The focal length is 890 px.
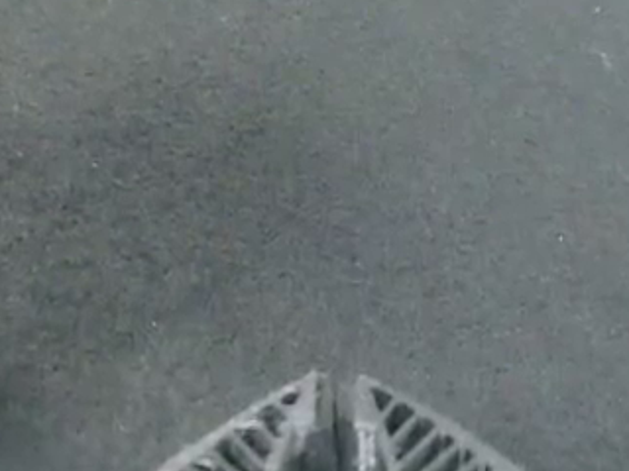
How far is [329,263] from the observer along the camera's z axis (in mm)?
219

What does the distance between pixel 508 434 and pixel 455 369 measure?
0.019m

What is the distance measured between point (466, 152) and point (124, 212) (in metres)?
0.092

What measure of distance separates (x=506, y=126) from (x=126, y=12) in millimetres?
113

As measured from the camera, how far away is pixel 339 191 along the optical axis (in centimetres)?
23.3

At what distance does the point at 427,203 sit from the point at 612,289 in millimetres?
53

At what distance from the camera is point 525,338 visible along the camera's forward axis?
0.695 feet

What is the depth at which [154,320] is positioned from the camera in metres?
0.207

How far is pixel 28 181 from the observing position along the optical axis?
0.225m

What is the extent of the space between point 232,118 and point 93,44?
0.045m

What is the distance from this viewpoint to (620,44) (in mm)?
276

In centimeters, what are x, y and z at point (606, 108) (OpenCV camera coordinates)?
(8.7, -3.8, 25.9)

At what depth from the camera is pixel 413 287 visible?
0.714ft

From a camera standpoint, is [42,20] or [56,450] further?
[42,20]

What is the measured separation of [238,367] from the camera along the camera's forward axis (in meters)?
0.201

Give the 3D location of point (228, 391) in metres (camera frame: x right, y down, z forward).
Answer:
(-0.019, 0.034, 0.198)

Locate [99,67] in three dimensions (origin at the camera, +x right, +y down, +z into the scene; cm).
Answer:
(-5.8, -4.5, 24.9)

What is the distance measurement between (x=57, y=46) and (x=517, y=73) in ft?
0.430

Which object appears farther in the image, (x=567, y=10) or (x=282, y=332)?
(x=567, y=10)

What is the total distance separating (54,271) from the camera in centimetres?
21.2
